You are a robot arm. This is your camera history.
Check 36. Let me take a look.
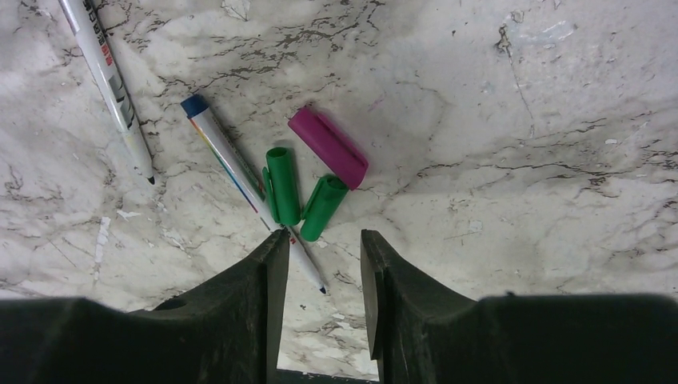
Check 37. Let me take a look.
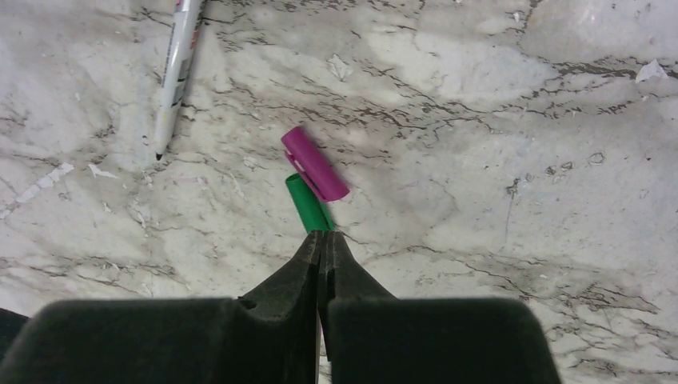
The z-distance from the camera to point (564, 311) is nineteen centimetres.
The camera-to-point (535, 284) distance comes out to nineteen centimetres.
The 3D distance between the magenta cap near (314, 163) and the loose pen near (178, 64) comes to eight centimetres.
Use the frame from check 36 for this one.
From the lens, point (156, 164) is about nineteen centimetres away.
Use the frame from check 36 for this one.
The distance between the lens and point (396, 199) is seventeen centimetres.
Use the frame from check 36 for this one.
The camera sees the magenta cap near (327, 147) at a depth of fifteen centimetres.
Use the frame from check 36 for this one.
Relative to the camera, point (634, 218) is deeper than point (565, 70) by three centimetres.
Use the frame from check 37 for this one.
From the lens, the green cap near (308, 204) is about eighteen centimetres away.
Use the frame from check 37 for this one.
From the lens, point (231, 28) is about fifteen centimetres away.
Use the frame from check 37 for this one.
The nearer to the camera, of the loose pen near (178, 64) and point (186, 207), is the loose pen near (178, 64).
